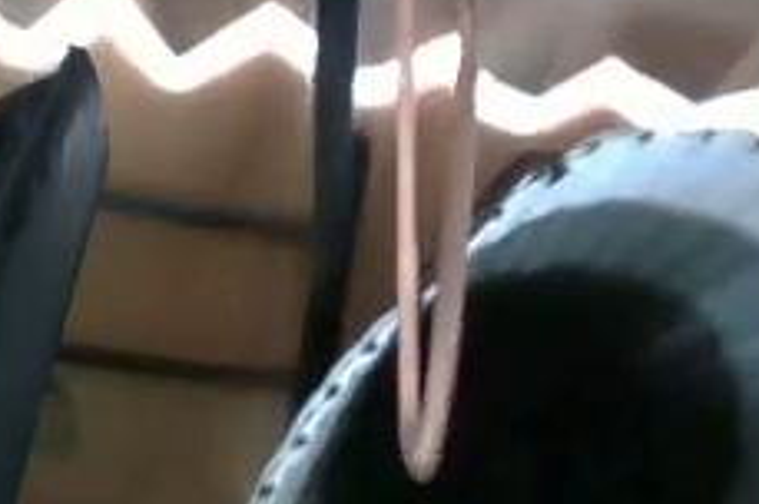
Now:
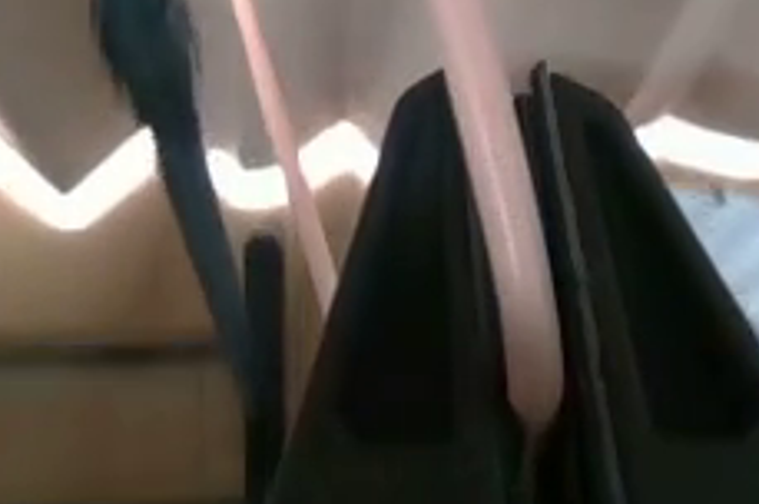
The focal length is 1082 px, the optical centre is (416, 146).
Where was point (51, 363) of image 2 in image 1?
[137, 213]
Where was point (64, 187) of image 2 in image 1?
[178, 49]
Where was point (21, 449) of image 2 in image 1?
[97, 287]
